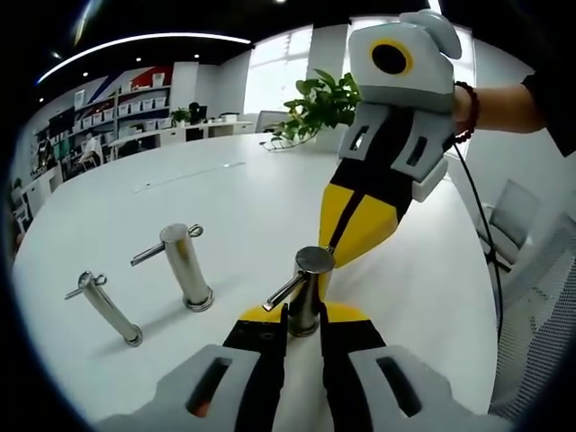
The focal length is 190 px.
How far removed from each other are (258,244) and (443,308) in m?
0.20

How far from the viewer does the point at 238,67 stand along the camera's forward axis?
3.35m

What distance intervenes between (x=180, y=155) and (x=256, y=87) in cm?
375.7

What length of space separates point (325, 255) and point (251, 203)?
19.9cm

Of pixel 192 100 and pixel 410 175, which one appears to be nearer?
pixel 410 175

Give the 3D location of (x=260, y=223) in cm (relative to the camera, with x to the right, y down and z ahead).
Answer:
(-4.8, 0.6, 23.0)

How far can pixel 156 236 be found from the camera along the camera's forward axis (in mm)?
178

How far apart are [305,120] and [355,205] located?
0.65 metres

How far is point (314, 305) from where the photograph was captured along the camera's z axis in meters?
0.10

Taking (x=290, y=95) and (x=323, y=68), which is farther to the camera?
(x=290, y=95)

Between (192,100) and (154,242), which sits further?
(192,100)

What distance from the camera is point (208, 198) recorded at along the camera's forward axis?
0.900 ft

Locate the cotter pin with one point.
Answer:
[281, 293]

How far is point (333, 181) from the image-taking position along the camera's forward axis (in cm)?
12.3

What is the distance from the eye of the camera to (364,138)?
120 mm

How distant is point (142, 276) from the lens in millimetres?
127

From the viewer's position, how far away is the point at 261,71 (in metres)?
3.01

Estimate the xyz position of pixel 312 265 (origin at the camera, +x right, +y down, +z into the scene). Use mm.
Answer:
(6, 23, 89)
